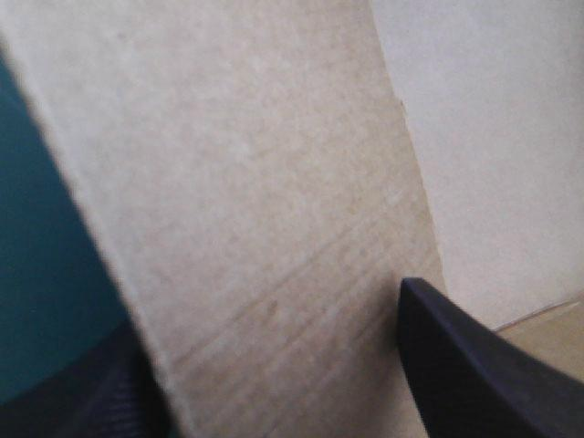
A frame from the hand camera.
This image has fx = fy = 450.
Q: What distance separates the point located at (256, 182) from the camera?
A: ~0.090 metres.
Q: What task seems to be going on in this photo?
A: The gripper seems to be reaching for or handling a flat, brownish item that looks like cardboard or paper.
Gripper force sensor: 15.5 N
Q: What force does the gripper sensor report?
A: 15.5 N
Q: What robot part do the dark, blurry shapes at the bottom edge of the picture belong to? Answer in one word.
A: Gripper
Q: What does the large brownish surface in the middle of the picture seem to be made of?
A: It seems to be made of cardboard or thick brown paper.
